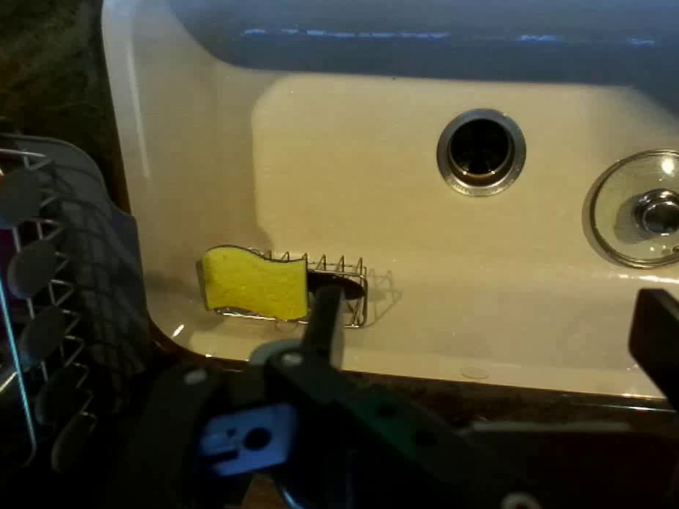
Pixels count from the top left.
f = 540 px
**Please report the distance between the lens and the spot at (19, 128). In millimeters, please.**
Approx. 537 mm.

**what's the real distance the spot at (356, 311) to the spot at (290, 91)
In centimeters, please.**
Approx. 28.9 cm.

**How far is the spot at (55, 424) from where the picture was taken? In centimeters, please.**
Approx. 55.4 cm.

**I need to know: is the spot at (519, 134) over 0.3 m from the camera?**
Yes.

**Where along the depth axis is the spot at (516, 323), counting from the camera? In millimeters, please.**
Approx. 689 mm.

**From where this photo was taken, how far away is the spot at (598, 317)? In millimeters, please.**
Approx. 702 mm.

